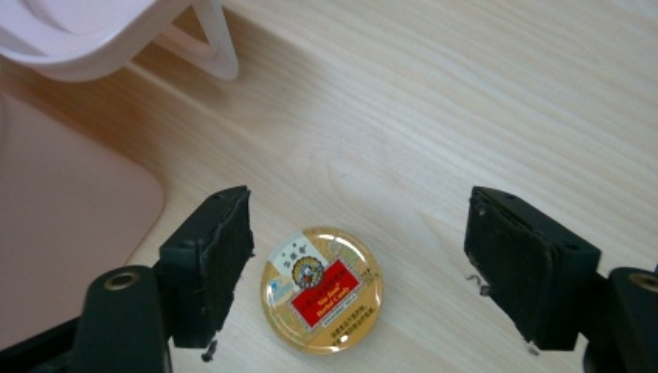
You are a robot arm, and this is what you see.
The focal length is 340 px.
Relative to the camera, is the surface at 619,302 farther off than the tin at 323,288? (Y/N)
N
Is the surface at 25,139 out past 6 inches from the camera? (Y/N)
Y
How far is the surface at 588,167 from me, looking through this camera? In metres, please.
The depth is 0.229 metres.
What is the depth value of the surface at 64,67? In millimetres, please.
That's 117 millimetres.
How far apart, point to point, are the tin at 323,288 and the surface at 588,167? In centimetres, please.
~19.8 centimetres
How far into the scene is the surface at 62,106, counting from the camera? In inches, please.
That's 9.5 inches.
